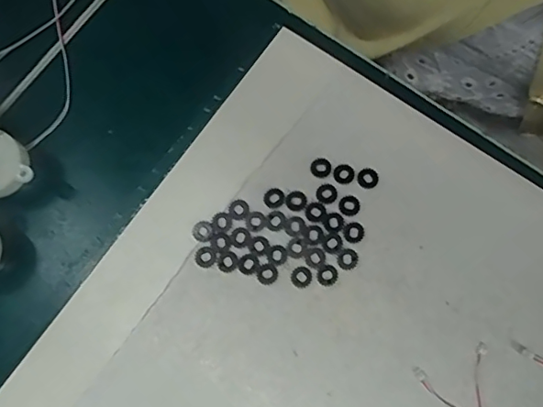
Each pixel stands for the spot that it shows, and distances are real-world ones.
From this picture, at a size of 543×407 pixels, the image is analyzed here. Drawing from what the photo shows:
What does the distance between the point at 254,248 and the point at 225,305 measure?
0.031m

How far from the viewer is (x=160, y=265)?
26.4cm

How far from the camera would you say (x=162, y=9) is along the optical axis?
299 mm

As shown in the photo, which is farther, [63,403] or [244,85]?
[244,85]

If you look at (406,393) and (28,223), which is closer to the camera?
(406,393)

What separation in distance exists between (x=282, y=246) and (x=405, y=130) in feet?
0.290

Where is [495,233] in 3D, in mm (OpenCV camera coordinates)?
(112, 15, 260)

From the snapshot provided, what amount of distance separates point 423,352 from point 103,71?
8.72 inches

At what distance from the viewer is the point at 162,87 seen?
0.946 feet

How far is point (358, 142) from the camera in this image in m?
0.272

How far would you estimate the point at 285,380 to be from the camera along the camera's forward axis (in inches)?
9.78

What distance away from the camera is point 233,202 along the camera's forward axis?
10.54 inches

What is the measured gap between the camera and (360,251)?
0.849ft

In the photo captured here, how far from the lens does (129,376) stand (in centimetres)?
25.4

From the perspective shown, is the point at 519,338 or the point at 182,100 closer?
the point at 519,338

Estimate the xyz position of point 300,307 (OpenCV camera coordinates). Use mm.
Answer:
(14, 51, 256)

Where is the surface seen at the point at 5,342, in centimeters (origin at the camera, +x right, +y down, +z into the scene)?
(-12.9, 6.8, 25.9)

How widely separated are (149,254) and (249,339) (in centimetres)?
6.6

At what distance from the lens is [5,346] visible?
259 mm

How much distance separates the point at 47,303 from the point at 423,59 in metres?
0.252

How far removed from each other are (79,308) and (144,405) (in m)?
0.057
